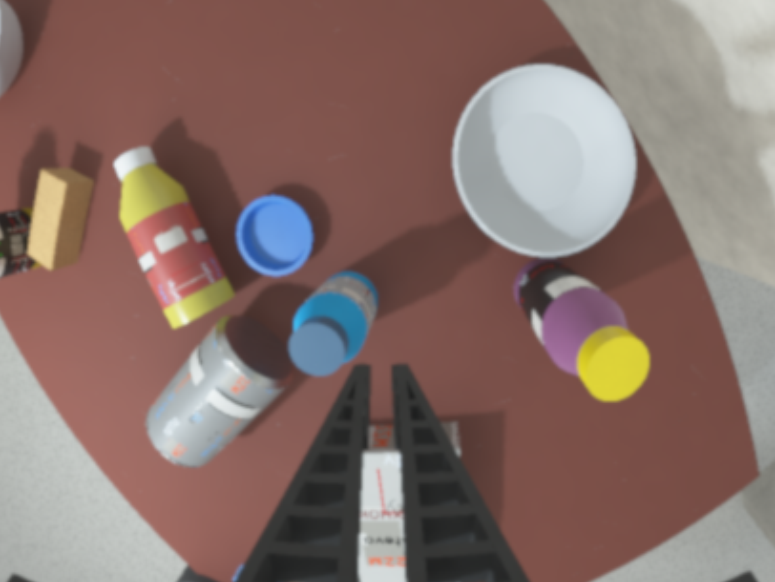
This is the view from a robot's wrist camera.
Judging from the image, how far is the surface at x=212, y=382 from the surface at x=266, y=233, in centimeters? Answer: 11.1 cm
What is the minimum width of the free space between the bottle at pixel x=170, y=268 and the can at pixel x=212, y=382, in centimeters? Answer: 0.9 cm
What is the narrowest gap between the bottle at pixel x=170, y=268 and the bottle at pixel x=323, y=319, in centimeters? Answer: 5.8 cm
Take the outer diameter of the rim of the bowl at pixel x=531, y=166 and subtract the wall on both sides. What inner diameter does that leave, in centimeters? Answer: 11.4 cm
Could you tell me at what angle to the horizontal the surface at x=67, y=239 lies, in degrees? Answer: 90°
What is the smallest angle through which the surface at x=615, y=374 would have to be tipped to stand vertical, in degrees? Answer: 90°
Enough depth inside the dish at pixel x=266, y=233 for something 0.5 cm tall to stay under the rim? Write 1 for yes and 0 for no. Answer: 1
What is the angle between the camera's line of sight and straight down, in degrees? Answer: 16°
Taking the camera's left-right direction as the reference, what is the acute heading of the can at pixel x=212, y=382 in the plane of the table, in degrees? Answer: 47°
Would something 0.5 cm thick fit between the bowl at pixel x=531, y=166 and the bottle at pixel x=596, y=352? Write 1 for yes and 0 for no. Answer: 1
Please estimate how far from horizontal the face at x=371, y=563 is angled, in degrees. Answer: 0°
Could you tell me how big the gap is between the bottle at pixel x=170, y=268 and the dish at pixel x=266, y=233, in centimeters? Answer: 1.9 cm
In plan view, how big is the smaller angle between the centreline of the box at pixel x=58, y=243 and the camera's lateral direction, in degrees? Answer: 67°
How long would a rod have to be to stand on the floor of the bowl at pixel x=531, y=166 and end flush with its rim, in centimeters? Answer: 2.9 cm
